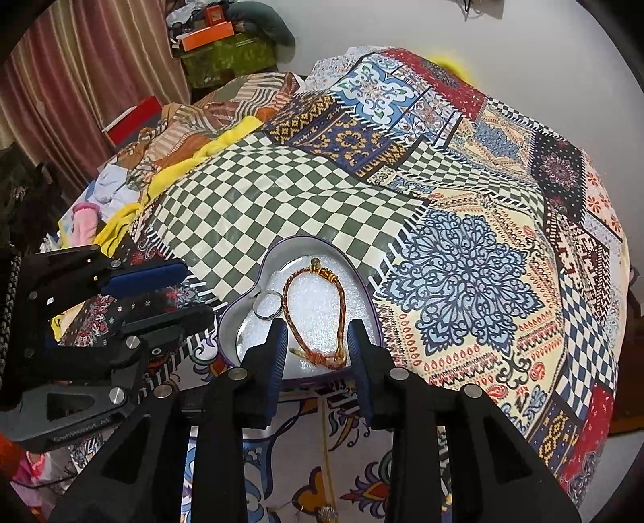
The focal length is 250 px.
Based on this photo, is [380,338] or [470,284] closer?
[380,338]

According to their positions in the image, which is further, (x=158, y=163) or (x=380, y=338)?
(x=158, y=163)

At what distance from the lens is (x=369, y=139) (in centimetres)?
31.1

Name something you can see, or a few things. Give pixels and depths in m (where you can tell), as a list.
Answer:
- green box [226, 56]
- braided orange cord bracelet [317, 317]
- purple heart-shaped tin [310, 298]: 0.159 m

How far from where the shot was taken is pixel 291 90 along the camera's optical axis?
700 millimetres

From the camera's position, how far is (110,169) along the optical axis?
0.54 meters

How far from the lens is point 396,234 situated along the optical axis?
0.19 meters

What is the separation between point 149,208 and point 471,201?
15.21 inches

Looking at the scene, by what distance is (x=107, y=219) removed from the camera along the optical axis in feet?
1.49

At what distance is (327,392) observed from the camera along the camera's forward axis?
0.468 feet

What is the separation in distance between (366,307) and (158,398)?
0.12 metres

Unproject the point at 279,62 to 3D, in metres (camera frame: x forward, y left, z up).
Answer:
(1.232, 0.227, 1.351)

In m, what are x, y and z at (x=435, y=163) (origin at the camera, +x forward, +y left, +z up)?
(0.296, -0.169, 0.144)

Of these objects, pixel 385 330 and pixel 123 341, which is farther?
pixel 385 330

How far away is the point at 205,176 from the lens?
9.68 inches

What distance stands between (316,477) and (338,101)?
1.368 ft

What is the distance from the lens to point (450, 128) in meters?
0.34

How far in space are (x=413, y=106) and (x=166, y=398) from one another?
0.45 meters
